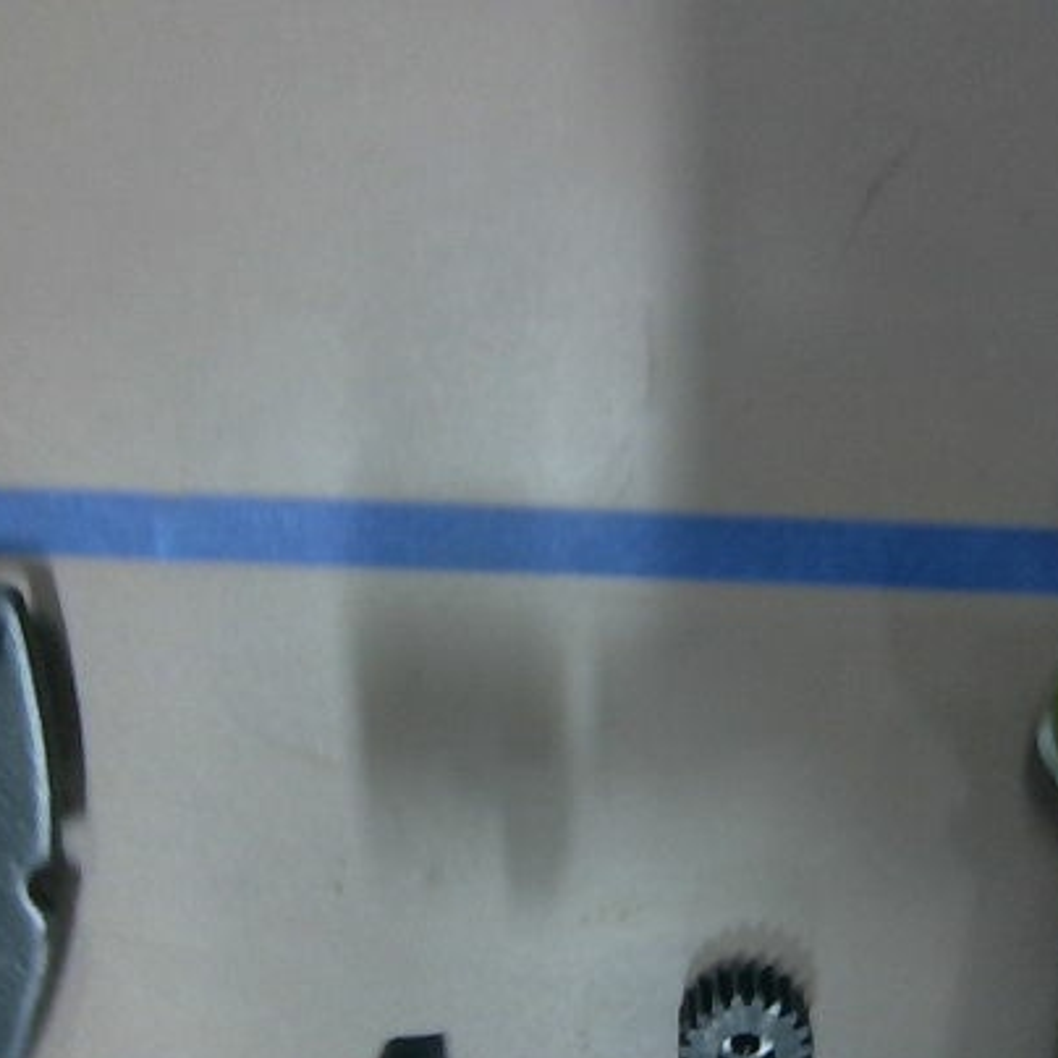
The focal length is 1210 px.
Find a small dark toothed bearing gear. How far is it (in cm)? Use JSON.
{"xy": [745, 1027], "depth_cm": 20.6}
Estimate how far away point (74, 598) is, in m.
0.20
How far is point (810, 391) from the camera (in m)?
0.19
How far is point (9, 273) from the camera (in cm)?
18.6
